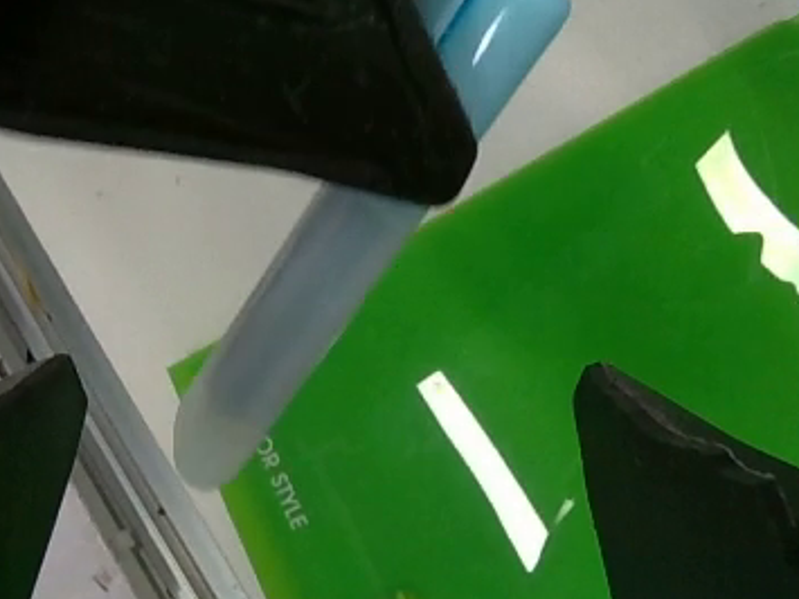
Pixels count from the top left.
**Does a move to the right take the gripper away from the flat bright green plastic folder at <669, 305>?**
No

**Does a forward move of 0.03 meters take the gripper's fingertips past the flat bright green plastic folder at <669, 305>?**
No

